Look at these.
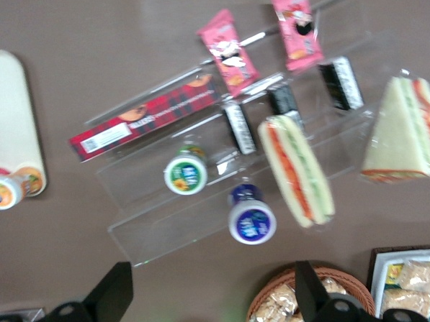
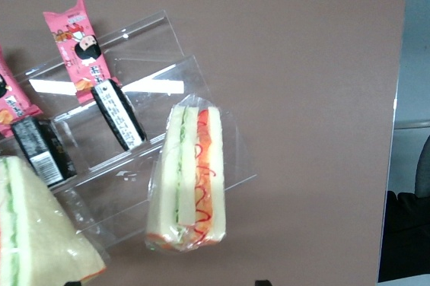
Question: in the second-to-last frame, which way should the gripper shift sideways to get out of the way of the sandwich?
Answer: left

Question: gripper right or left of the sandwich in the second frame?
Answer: right

